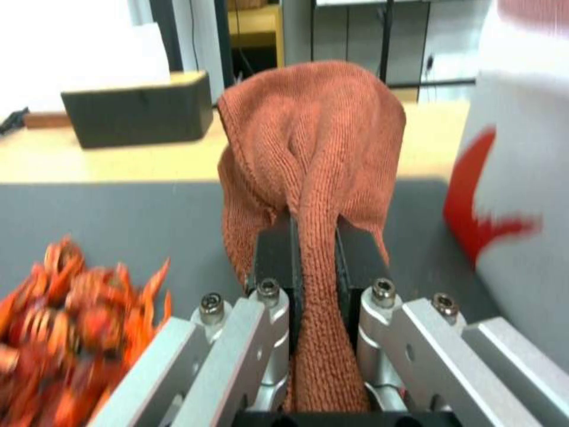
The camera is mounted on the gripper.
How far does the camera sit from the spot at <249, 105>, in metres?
0.170 m

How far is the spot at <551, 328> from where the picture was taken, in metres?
0.186 m

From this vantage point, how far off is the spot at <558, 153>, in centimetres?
16.4 cm

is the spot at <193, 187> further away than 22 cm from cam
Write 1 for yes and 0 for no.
1

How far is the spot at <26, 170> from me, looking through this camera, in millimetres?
489 mm

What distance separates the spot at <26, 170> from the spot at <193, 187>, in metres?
0.327 m

